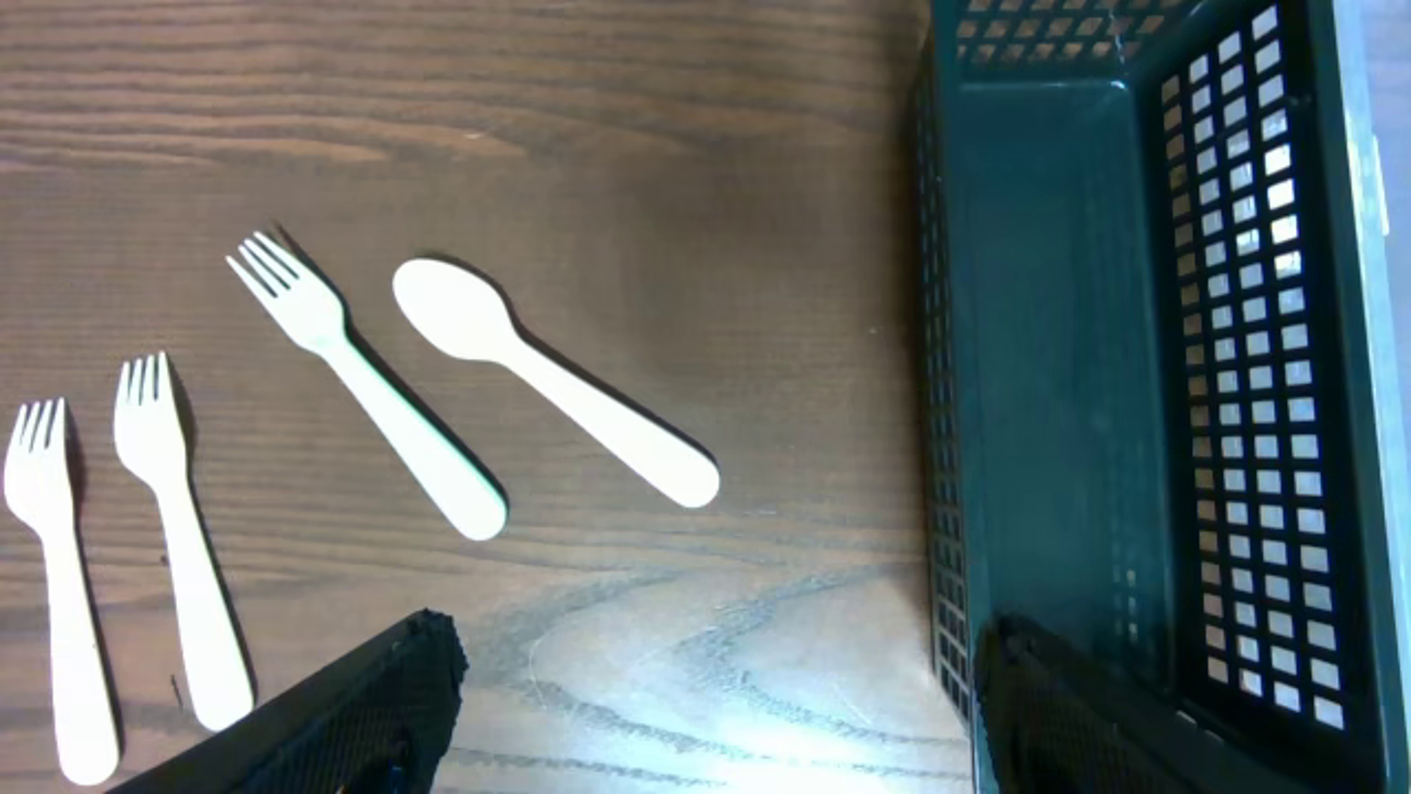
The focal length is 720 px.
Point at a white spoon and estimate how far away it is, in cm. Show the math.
Pixel: (448, 298)
Edges: (397, 272), (718, 486)
Span in the image = sqrt((718 - 397)^2 + (486 - 272)^2) = 386 px
Real span ≈ 16.5 cm
Distance = focal length * real span / span in the image = 720 * 16.5 / 386 = 30.8 cm
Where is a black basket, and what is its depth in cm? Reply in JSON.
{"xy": [1169, 455], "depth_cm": 29.6}
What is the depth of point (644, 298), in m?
0.31
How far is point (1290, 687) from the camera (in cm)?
24.1
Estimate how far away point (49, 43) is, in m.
0.32
